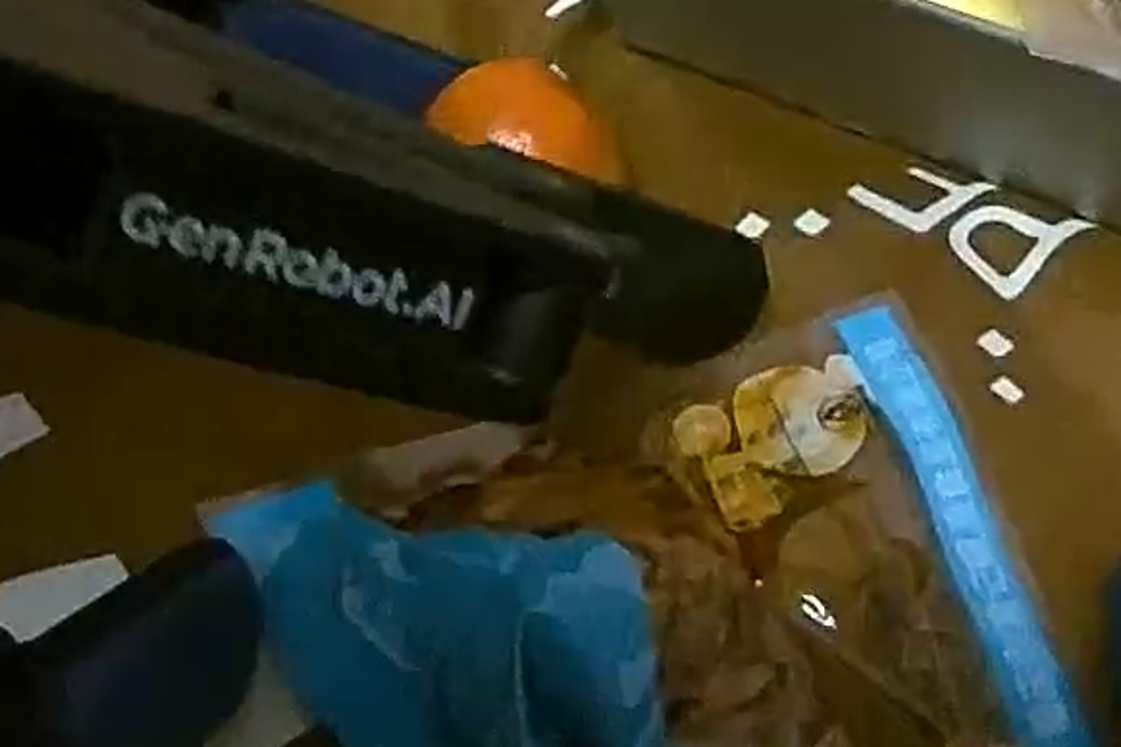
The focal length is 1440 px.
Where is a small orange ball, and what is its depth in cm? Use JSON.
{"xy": [515, 103], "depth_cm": 20.7}
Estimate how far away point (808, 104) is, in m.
0.23
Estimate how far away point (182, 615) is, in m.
0.11
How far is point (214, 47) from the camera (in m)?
0.13
